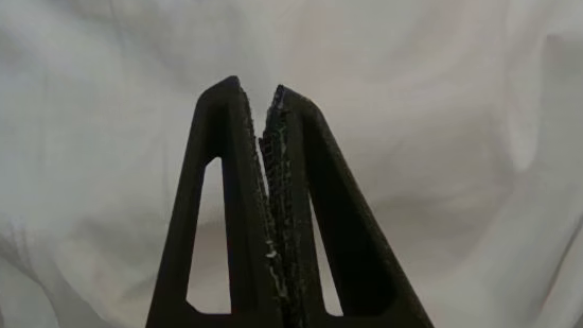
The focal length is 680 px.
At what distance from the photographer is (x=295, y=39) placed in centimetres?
20.3

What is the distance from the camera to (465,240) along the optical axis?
255 millimetres

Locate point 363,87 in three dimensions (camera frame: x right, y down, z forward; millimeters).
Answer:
(21, -23, 208)

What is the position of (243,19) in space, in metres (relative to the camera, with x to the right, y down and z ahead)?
(-0.015, -0.043, 0.202)

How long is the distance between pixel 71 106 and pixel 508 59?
14.7cm

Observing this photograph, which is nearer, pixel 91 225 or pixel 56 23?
pixel 91 225

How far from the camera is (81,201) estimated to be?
0.187 meters

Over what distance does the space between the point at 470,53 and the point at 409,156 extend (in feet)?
0.147

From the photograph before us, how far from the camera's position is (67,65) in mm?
218

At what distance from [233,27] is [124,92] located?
1.57 inches

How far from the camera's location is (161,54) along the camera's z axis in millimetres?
208

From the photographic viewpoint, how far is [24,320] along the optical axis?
8.22 inches

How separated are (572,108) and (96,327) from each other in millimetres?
179

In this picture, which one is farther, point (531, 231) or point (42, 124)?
point (531, 231)

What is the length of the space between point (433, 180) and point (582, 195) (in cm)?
7.0

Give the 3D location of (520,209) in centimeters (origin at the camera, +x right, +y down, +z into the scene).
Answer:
(8.1, 1.6, 26.0)

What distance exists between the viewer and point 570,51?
251mm

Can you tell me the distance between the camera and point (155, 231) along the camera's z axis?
7.49 inches

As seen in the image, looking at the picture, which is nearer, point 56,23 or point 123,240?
point 123,240

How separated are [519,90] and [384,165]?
0.216 feet

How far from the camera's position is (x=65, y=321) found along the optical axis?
0.181m
